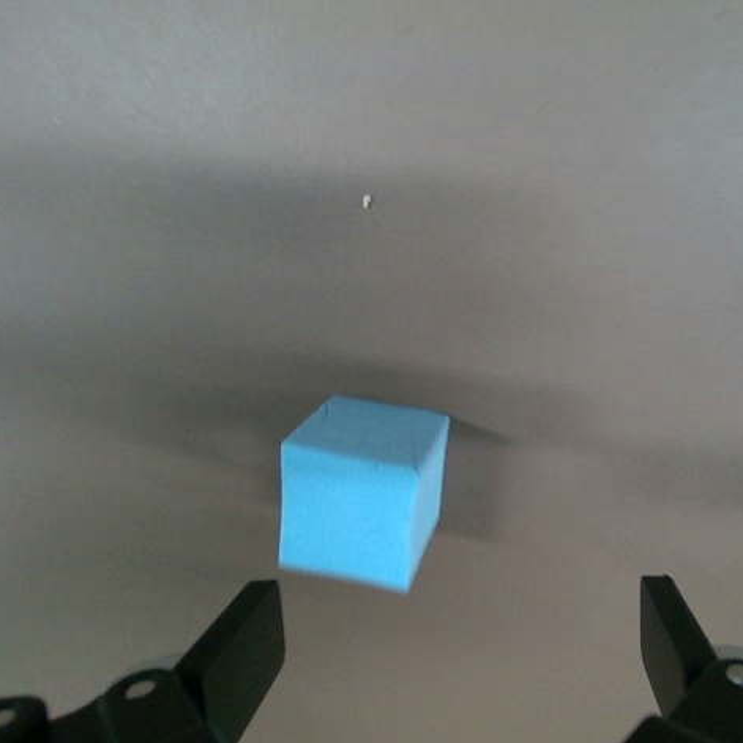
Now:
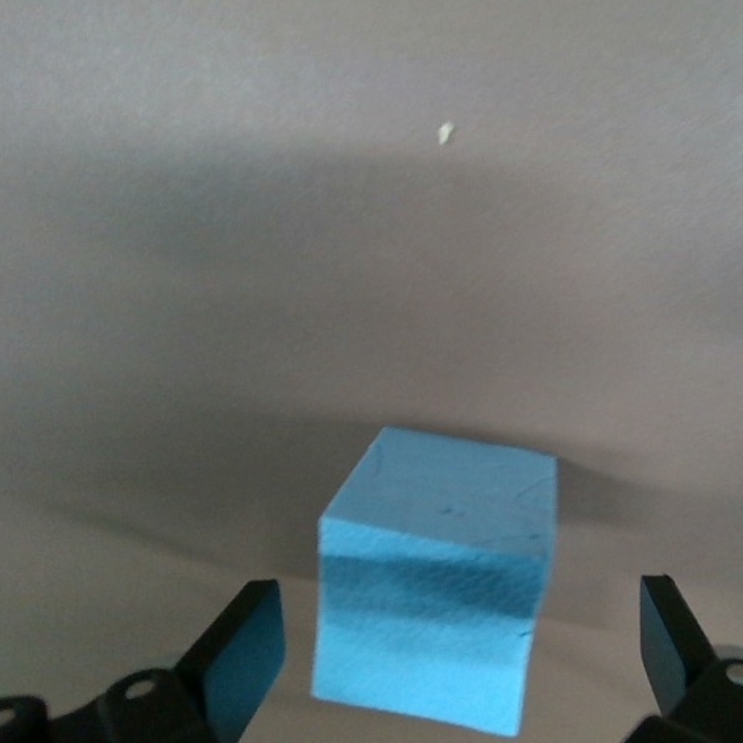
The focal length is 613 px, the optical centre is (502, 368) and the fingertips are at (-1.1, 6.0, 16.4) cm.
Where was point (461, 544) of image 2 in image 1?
[366, 460]
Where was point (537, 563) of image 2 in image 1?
[413, 472]
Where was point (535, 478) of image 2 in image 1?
[426, 428]
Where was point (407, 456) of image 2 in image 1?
[345, 413]
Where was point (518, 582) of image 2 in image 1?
[401, 483]
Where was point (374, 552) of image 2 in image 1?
[314, 464]
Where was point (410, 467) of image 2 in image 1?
[346, 419]
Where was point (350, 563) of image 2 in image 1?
[300, 470]
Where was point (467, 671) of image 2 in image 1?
[372, 542]
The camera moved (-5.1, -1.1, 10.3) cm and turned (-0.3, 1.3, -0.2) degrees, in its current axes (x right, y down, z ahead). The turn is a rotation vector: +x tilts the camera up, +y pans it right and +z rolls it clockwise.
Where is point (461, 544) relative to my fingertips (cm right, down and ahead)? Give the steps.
Match in image 1: (366, 460)
Lens distortion: small
With the camera's turn undone = (366, 460) rotated by (0.3, -1.3, 0.2) degrees = (351, 457)
Parallax in x = 351 - 461 = -110 px
Pixels from centre = 351 - 502 = -151 px
Depth = (focal length * move right - pixels from centre * move ahead) / parallax = (613 * (-5.1) - (-151) * 10.3) / (-110) = (-3126.3 - (-1555.3)) / (-110) = -1571 / (-110) = 14.3 cm
Right of the camera = (x - centre x) * depth / focal length = (461 - 502) * 14.3 / 613 = -1.0 cm
Down from the camera = (y - centre y) * depth / focal length = (544 - 368) * 14.3 / 613 = 4.1 cm
Offset = (right, down, depth) - fingertips = (-1.0, 4.1, 14.3) - (-1.1, 6.0, 16.4) = (0.1, -1.9, -2.1) cm
Between the fingers? no
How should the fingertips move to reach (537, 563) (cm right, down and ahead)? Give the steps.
Match in image 1: (413, 472)
Lens distortion: small
With the camera's turn undone = (413, 472) rotated by (0.3, -1.3, 0.2) degrees = (398, 469)
Parallax in x = 398 - 537 = -139 px
Pixels from centre = 398 - 502 = -104 px
Depth = (focal length * move right - pixels from centre * move ahead) / parallax = (613 * (-5.1) - (-104) * 10.3) / (-139) = (-3126.3 - (-1071.2)) / (-139) = -2055.1 / (-139) = 14.8 cm
Right of the camera = (x - centre x) * depth / focal length = (537 - 502) * 14.8 / 613 = 0.8 cm
Down from the camera = (y - centre y) * depth / focal length = (563 - 368) * 14.8 / 613 = 4.7 cm
Offset = (right, down, depth) - fingertips = (0.8, 4.7, 14.8) - (-1.1, 6.0, 16.4) = (1.9, -1.3, -1.6) cm
Between the fingers? maybe
